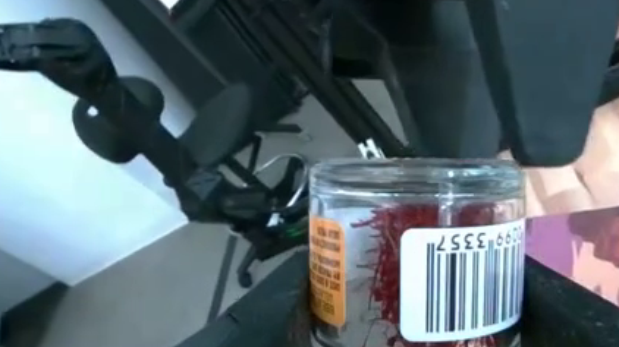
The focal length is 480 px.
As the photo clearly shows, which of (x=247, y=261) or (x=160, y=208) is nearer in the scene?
(x=247, y=261)

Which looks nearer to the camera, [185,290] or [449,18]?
[449,18]

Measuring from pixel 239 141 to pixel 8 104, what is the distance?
158.9 centimetres

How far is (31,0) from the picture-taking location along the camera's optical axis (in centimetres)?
257.9

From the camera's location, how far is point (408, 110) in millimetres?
131

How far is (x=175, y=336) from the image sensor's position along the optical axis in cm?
233.0

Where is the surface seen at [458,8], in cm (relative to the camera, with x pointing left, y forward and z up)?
(-4.7, 14.6, 5.2)

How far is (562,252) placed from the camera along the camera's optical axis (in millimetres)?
423

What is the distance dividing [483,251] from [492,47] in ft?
0.12

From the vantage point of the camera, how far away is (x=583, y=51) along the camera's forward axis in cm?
8.2

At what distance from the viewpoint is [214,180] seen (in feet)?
2.32

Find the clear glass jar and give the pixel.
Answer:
(418, 290)

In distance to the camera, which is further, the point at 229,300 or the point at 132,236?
the point at 132,236

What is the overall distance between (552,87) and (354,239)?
0.04m

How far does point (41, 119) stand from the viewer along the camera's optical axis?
2775mm

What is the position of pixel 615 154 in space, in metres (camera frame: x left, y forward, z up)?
(-0.316, 0.458, 0.020)

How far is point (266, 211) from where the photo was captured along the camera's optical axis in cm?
73.2

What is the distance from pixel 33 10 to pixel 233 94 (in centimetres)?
124.2
